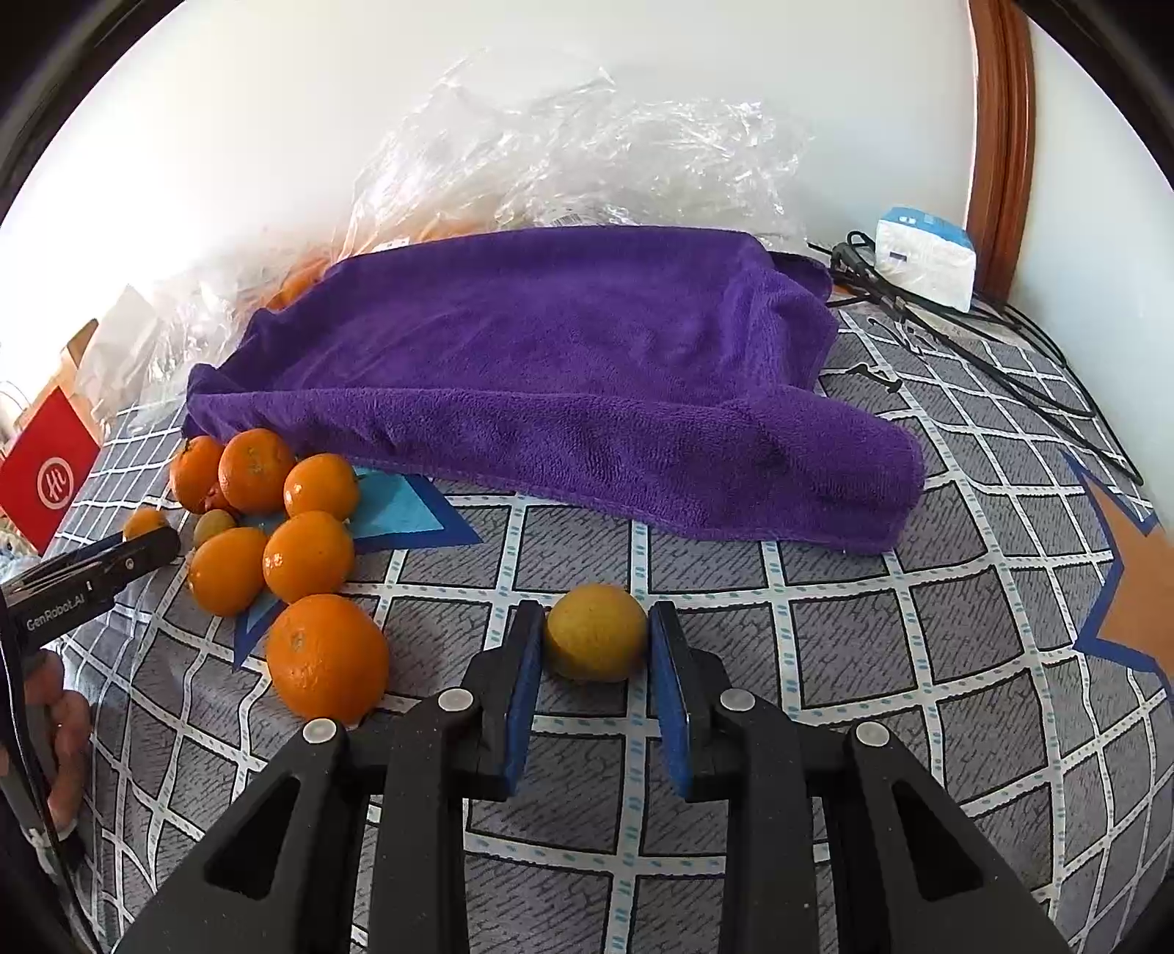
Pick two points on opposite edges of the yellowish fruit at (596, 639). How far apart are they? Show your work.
Actual size ≈ 2.5 cm
Endpoints: (596, 583), (596, 681)
Size in the image = 681 - 583 = 98 px
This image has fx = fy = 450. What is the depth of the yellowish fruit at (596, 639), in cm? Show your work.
Depth = focal length × actual size / size in the image = 450 × 2.5 / 98 = 11.5 cm
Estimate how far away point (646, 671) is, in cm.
11.6
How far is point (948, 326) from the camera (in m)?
0.237
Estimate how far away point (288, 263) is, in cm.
33.0
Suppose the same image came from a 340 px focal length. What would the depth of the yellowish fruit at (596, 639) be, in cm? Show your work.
Depth = focal length × actual size / size in the image = 340 × 2.5 / 98 = 8.7 cm
